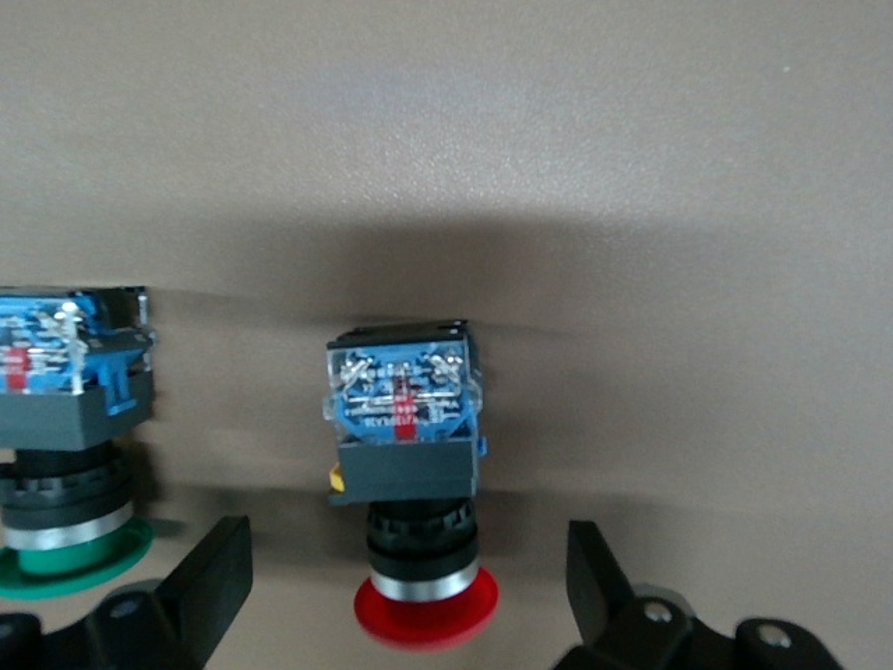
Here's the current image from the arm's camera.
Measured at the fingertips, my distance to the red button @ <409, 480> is 1.7 inches.
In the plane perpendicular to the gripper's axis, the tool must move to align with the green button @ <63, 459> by 3.4 inches left and 1.2 inches up.
